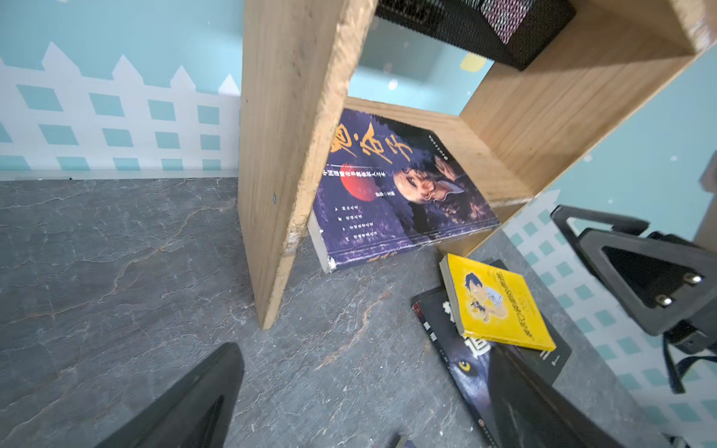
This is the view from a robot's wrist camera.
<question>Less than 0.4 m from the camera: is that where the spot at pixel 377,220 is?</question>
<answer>Yes</answer>
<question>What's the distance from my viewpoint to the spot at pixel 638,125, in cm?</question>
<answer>50.9 cm</answer>
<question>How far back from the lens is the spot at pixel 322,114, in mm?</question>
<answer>125 mm</answer>
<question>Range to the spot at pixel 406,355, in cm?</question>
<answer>38.8 cm</answer>
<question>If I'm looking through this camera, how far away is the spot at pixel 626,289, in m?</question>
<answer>0.191 m</answer>
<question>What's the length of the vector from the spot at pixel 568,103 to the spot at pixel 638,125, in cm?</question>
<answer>32.1 cm</answer>
